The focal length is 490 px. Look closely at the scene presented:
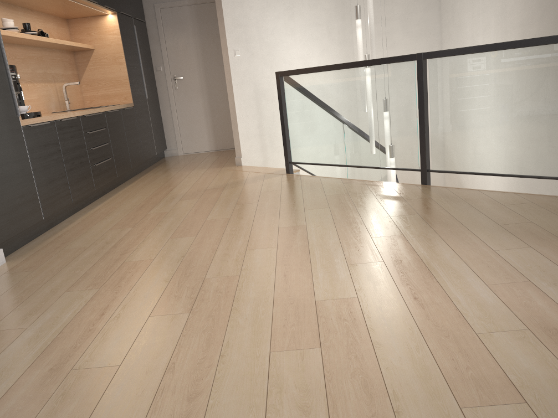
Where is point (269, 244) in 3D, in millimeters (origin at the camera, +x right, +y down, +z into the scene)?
(-55, 208, 2883)

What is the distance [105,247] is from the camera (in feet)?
10.5

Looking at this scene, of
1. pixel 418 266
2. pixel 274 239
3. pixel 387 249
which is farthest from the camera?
pixel 274 239

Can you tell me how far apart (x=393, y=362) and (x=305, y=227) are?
1.59 m

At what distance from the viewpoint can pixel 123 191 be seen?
16.5 ft

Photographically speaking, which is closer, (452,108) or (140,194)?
(452,108)

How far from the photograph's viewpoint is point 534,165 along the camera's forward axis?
327 cm

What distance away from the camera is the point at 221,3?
5340 millimetres

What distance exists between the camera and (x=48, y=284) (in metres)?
2.64

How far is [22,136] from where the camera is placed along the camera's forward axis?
3.49m

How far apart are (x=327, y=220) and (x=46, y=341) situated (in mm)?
1825

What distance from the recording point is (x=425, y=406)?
1368mm

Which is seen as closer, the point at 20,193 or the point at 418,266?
the point at 418,266

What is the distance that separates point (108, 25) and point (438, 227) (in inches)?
185

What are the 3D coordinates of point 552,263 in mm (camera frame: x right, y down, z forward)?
(1224, 243, 2193)

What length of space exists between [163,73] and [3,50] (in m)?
3.84

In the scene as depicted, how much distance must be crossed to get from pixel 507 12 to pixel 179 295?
14.2 feet

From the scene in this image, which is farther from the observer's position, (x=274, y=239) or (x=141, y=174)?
(x=141, y=174)

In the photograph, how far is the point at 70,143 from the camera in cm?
420

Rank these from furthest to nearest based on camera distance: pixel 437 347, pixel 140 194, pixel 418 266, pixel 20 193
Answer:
pixel 140 194
pixel 20 193
pixel 418 266
pixel 437 347

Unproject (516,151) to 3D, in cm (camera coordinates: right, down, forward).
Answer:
(161, -39, 333)

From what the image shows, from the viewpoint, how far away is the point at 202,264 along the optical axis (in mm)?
2672

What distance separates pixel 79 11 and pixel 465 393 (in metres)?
5.50
